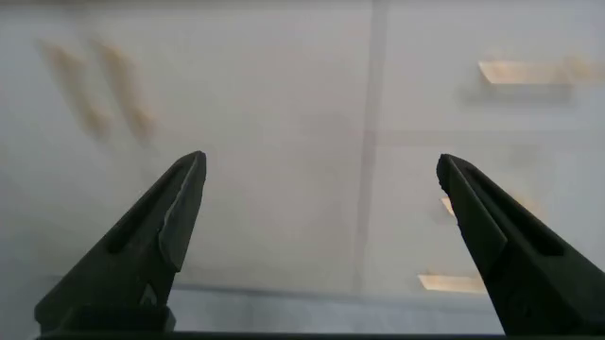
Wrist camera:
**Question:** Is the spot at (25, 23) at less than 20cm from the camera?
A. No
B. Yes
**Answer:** A. No

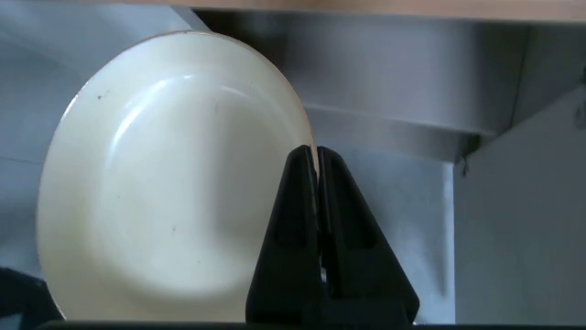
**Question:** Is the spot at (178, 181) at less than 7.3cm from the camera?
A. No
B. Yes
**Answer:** A. No

